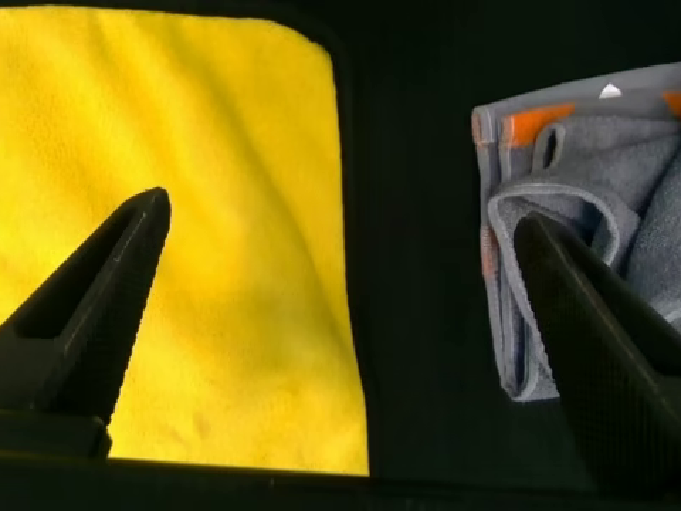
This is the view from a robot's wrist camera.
At what distance from the camera does point (x=270, y=301) appear?
0.241 metres
Report the point-to-point distance between point (x=328, y=95) and point (x=102, y=156).
0.118 metres
How far from the camera would you say point (x=141, y=456) is?
0.231 metres
Is point (x=102, y=156) out past 0.5 metres from the camera?
nope
